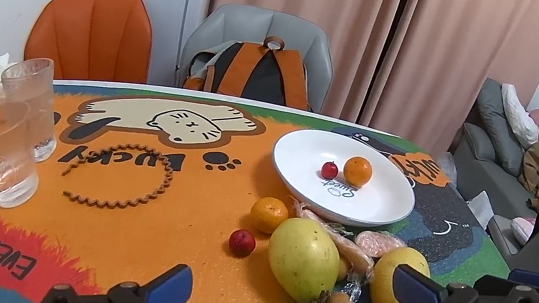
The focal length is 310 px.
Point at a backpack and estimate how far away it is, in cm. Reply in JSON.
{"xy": [245, 70], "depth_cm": 79.8}
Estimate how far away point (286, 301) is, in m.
0.272
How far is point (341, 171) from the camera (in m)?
0.464
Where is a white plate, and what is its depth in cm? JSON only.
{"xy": [384, 201], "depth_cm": 43.0}
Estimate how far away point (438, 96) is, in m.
1.785
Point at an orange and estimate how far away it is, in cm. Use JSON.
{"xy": [268, 212], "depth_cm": 31.5}
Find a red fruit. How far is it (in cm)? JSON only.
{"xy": [241, 242], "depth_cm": 29.0}
